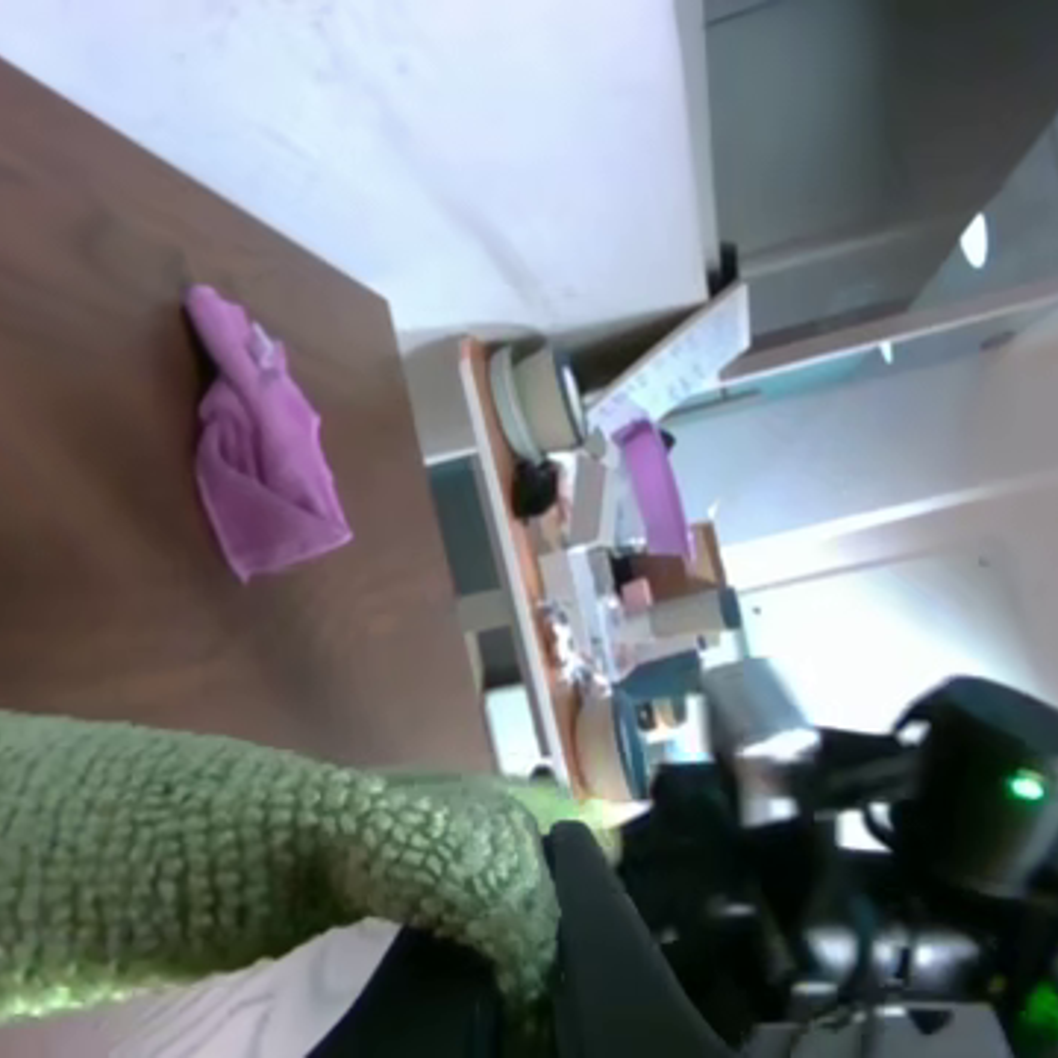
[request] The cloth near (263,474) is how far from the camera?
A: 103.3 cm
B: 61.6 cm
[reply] B
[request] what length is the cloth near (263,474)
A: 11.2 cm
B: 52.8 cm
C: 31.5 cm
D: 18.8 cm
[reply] D
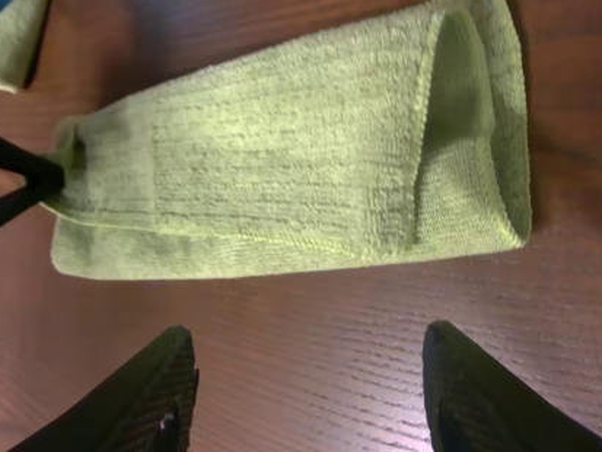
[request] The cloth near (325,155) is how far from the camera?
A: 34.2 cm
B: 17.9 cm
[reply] B
